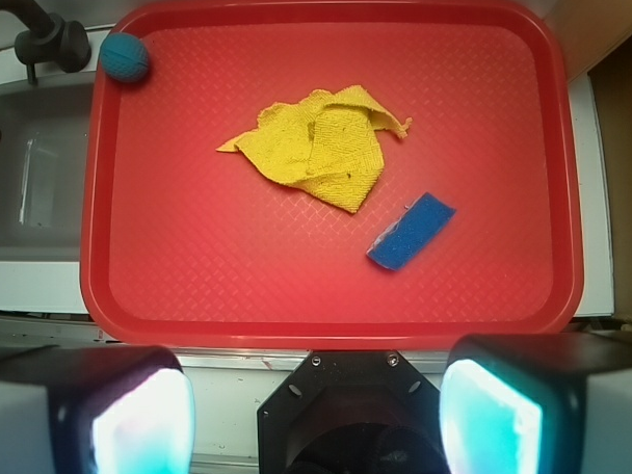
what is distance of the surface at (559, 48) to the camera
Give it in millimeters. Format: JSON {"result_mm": 316}
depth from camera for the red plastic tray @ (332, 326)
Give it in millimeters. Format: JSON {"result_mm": 294}
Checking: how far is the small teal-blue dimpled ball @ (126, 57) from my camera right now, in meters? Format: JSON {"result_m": 0.300}
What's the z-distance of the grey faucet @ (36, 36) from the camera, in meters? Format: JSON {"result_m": 0.277}
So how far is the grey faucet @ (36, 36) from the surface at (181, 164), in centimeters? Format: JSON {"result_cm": 17.7}
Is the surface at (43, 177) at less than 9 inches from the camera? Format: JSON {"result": false}
